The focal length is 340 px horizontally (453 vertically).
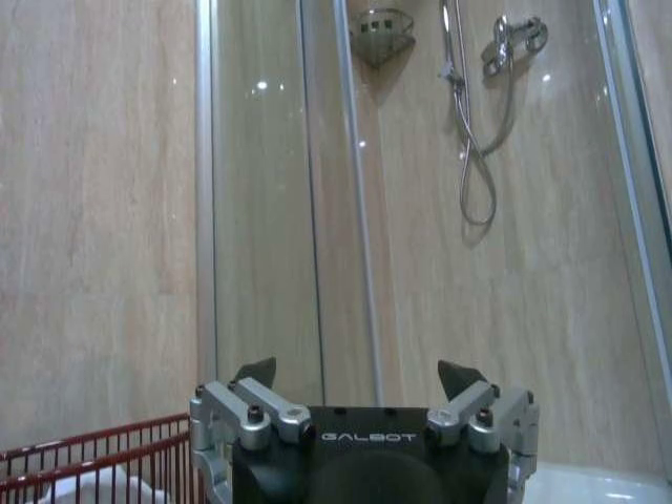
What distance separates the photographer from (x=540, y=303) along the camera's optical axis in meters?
1.130

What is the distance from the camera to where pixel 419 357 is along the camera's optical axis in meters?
1.377

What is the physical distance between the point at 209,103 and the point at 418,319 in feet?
3.147

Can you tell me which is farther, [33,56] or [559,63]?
[559,63]

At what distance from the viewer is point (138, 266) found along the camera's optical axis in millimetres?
787

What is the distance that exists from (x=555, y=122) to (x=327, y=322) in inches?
39.77

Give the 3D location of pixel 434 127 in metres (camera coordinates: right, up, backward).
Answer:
(0.389, 0.406, -1.433)

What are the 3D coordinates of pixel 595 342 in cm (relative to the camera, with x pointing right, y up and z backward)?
(76.6, -19.3, -102.6)

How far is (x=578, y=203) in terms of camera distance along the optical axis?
1.086 metres

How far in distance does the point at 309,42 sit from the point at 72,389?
70.2 centimetres

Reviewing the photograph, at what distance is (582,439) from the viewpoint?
102.7 centimetres

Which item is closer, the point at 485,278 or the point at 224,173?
the point at 224,173

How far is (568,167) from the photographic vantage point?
1113 millimetres

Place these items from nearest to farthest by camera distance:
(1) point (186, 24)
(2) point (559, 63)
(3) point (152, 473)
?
(3) point (152, 473)
(1) point (186, 24)
(2) point (559, 63)

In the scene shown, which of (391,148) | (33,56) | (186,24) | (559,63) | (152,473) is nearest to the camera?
(152,473)

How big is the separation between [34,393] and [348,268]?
0.603m

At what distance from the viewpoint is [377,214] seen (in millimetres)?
1481

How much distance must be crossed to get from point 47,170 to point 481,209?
1.265m

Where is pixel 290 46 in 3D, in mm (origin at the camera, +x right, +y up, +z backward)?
(-108, 336, -730)

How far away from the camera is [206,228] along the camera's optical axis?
90.1cm

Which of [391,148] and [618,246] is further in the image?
[391,148]

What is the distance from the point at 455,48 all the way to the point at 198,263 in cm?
116.6

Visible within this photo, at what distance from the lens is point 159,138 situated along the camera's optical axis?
0.867m
